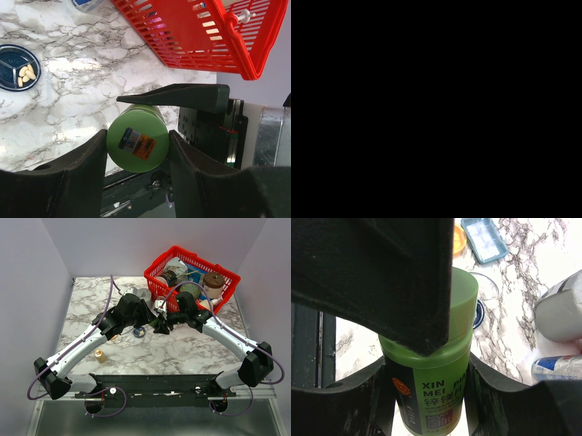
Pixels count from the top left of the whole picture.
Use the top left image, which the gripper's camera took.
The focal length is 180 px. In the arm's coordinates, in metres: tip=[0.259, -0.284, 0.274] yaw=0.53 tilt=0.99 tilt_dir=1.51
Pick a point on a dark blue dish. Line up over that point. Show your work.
Dark blue dish: at (17, 73)
Spot straight below the gripper: (139, 133)
Error right in the picture ≈ -0.063 m
Error up in the picture ≈ 0.066 m
Picture right, in the arm's axes = (cos(yaw), sin(yaw)) = (cos(0.53), sin(0.53)) = (0.863, 0.506)
Picture up, in the arm's axes = (-sin(yaw), cos(yaw)) = (-0.506, 0.863)
Move = error right × picture right + error up × picture up = -0.063 × (0.863, 0.506) + 0.066 × (-0.506, 0.863) = (-0.088, 0.025) m
New position = tip + move = (0.259, -0.284) + (-0.088, 0.025) = (0.171, -0.259) m
Distance to move = √((-0.088)² + 0.025²) = 0.091 m
Lined up before the move (within 0.02 m)? 0.091 ≥ 0.02, so no
